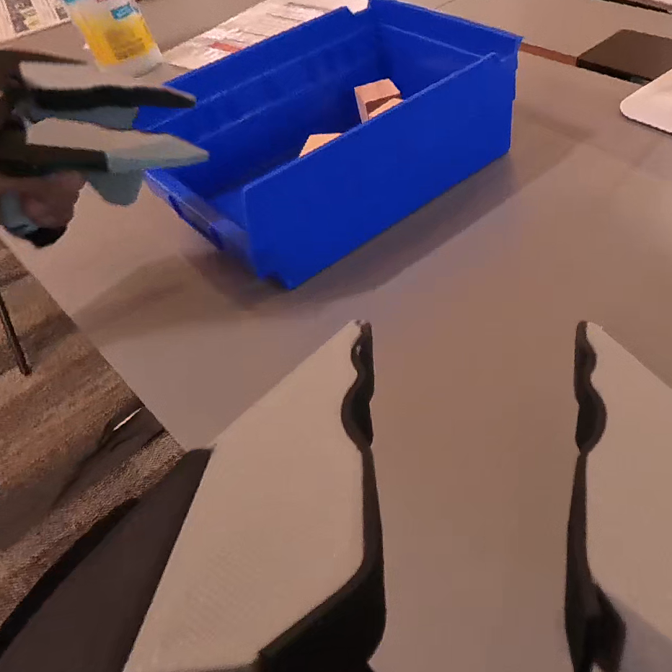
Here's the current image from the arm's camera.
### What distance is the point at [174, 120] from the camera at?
roughly 59.2 cm

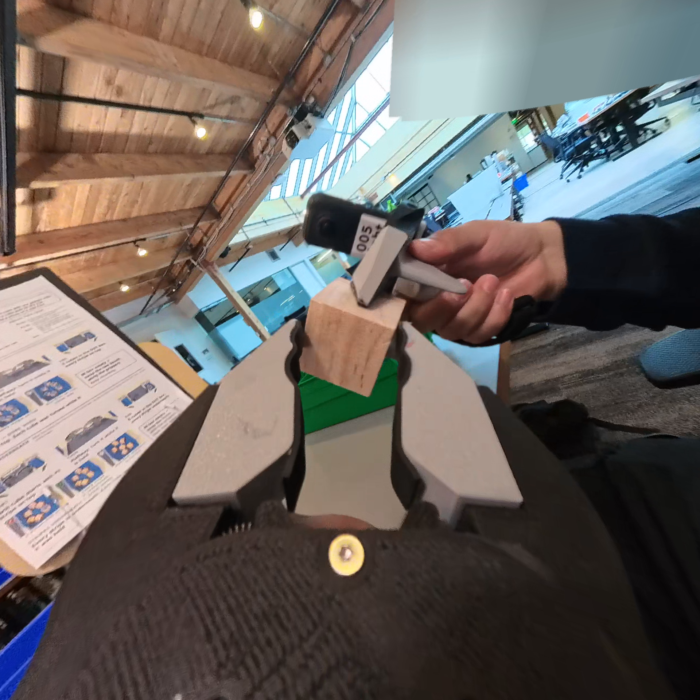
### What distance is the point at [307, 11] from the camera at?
roughly 313.8 cm

